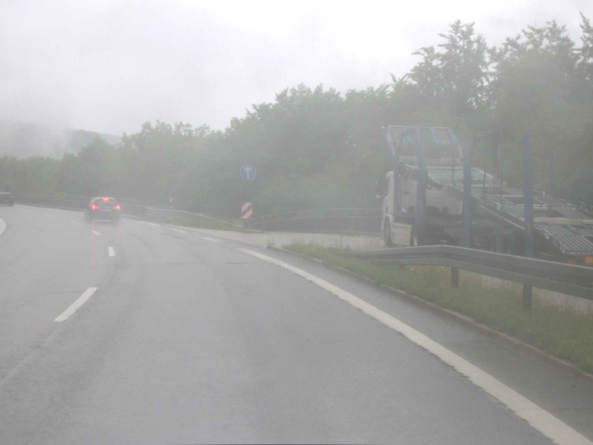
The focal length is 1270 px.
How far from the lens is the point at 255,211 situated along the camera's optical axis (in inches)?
2346

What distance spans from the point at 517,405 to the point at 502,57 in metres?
68.0

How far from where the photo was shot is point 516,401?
9556 millimetres

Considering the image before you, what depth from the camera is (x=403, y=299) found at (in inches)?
758

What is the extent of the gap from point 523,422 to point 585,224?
732 inches

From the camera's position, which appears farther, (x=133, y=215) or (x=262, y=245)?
(x=133, y=215)

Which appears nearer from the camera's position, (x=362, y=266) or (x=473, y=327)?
(x=473, y=327)

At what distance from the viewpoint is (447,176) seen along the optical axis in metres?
39.0

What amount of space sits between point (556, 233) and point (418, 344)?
15.6 metres

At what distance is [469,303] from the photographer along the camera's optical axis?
16221 millimetres

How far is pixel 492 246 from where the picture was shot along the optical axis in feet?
108

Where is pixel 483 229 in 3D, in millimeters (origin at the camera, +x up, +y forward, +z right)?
(-189, 33593, 4932)

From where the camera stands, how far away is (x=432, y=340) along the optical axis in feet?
44.7

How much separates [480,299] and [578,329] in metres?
3.78

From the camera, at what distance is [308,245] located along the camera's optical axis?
3461 centimetres

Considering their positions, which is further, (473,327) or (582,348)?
(473,327)

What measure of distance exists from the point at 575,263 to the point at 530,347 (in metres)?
14.9

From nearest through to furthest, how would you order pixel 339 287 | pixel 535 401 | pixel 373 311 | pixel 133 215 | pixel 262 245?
pixel 535 401 < pixel 373 311 < pixel 339 287 < pixel 262 245 < pixel 133 215

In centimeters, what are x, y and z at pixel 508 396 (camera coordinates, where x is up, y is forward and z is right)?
(-134, 990, 165)

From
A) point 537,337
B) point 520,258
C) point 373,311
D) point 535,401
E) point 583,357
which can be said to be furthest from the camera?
point 520,258

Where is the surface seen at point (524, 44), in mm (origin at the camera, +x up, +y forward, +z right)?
(10400, 74821, 13411)

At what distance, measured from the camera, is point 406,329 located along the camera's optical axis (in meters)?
15.0

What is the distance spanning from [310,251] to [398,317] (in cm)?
1686
